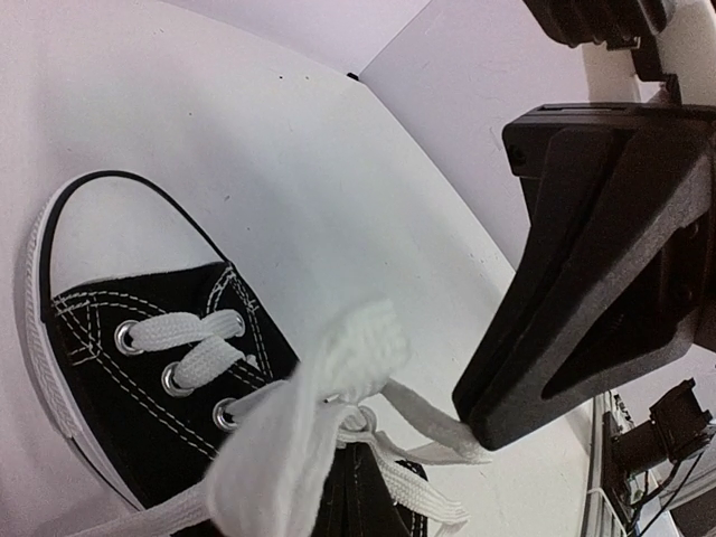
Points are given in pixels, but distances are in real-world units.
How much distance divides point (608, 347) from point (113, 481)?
5.38 inches

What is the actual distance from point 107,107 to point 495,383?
0.796ft

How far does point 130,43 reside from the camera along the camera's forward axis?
245 mm

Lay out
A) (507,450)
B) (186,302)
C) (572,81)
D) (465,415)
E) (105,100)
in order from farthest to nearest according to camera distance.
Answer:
(572,81)
(507,450)
(105,100)
(186,302)
(465,415)

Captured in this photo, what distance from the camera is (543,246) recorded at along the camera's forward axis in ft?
0.25

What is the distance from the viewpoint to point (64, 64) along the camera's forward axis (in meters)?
0.18

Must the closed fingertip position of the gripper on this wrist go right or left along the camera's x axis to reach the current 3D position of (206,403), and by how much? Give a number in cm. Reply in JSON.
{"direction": "left", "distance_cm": 3.8}

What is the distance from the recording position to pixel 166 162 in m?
0.20

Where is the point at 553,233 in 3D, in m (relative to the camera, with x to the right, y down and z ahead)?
(0.045, -0.006, 0.075)

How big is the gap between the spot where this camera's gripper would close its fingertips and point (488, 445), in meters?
0.04

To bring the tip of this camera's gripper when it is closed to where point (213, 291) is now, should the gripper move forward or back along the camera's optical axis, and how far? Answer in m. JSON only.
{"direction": "forward", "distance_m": 0.025}

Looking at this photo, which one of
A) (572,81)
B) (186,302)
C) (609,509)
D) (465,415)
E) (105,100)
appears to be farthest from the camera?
(572,81)

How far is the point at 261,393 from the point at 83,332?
52 millimetres

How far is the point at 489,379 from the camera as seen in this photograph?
0.234 feet

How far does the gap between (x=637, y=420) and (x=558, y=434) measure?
34.5 cm

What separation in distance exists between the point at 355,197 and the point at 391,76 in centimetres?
51.1

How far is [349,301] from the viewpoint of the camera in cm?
23.6

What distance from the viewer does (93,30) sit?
22.0cm

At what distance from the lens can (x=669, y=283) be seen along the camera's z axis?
7.6 centimetres

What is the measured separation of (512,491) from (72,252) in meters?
0.29

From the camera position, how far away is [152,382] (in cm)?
8.8

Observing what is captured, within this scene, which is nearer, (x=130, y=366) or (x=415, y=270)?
(x=130, y=366)

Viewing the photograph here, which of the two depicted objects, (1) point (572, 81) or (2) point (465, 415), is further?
(1) point (572, 81)

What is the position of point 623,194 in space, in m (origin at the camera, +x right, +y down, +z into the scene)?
(0.058, -0.014, 0.066)

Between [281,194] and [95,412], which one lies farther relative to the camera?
[281,194]

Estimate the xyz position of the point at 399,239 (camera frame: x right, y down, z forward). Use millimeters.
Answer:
(47, -20, 342)

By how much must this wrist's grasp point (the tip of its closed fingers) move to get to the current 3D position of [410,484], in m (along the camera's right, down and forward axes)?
(0.017, 0.011, 0.001)
